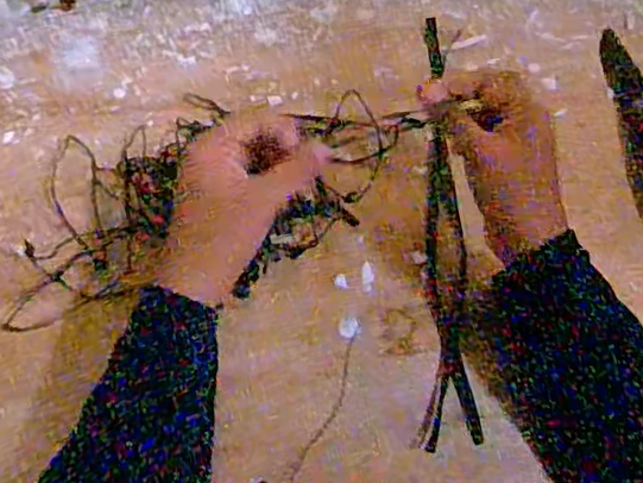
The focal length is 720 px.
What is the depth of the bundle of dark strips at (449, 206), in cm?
51.9
